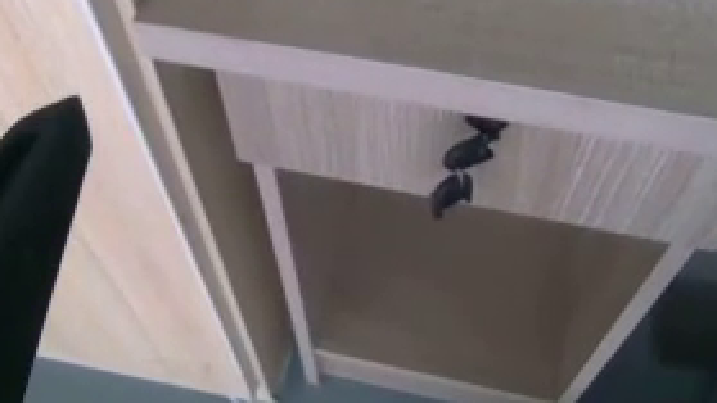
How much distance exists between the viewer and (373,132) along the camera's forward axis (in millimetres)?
430

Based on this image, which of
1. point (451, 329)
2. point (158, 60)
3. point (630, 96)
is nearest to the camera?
point (630, 96)

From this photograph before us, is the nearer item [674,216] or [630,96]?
[630,96]

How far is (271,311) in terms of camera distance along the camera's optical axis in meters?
0.798

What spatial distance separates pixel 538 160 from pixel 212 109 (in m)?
0.191

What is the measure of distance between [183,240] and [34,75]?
0.577ft

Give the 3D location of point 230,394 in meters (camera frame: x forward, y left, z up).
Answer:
(0.883, 0.135, -0.202)

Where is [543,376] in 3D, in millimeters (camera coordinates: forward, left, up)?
(863, -185, -176)

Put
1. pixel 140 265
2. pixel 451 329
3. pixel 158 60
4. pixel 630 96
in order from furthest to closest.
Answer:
pixel 451 329 > pixel 140 265 > pixel 158 60 > pixel 630 96

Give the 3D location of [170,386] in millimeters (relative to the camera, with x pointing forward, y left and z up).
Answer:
(961, 215, -211)

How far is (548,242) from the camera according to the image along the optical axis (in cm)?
93.0

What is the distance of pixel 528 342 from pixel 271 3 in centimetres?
59.3

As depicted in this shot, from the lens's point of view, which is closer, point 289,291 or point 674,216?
point 674,216

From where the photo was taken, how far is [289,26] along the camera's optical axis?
0.368 m

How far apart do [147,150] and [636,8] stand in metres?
0.255

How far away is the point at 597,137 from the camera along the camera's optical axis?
15.61 inches

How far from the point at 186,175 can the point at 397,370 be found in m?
0.446

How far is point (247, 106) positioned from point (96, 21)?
0.104 m

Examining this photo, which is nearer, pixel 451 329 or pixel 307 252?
pixel 307 252

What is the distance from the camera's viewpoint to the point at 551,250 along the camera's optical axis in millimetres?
921

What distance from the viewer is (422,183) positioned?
0.466 m

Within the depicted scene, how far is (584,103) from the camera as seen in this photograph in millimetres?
353

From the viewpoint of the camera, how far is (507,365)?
866mm
